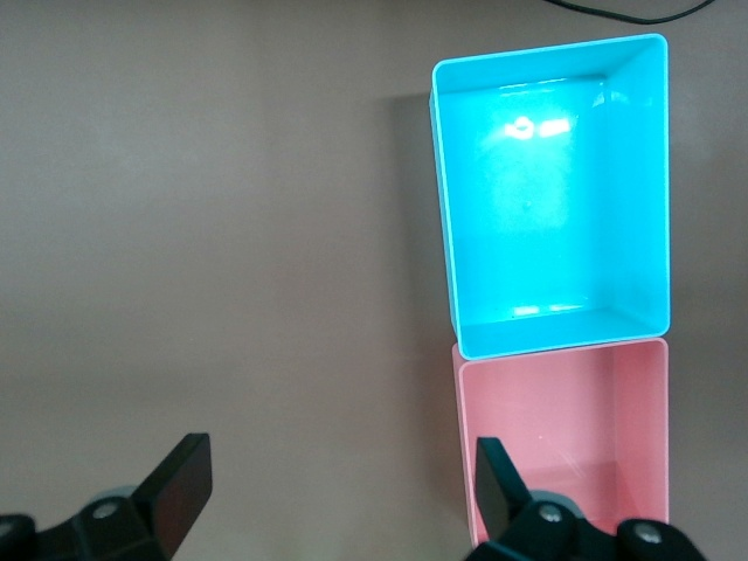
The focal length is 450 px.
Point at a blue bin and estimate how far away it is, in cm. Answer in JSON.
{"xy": [552, 134], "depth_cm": 56.7}
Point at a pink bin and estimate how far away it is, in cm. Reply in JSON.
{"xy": [577, 415], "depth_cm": 63.1}
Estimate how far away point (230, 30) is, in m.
0.539
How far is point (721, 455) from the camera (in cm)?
64.3
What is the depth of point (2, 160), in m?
0.558
